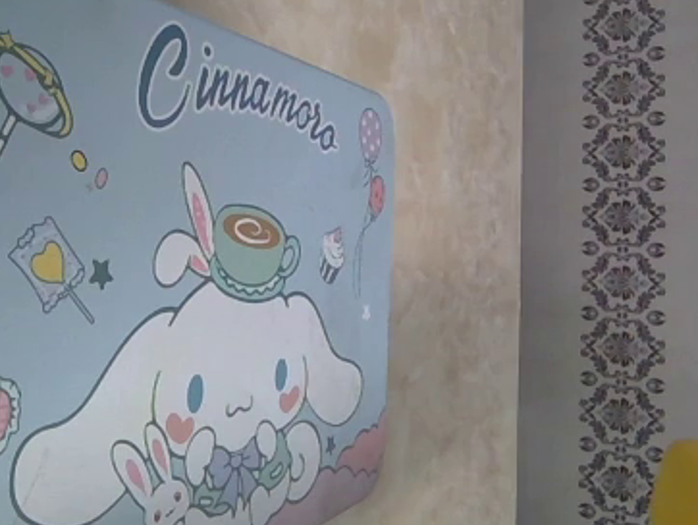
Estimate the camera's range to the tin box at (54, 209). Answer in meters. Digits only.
0.129
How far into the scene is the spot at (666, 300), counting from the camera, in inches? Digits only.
27.7
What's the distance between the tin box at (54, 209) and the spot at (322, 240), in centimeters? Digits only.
9.5
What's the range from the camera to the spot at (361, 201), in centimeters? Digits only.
23.3
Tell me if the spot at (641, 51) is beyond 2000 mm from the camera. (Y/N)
N
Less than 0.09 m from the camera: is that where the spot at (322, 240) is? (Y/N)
N
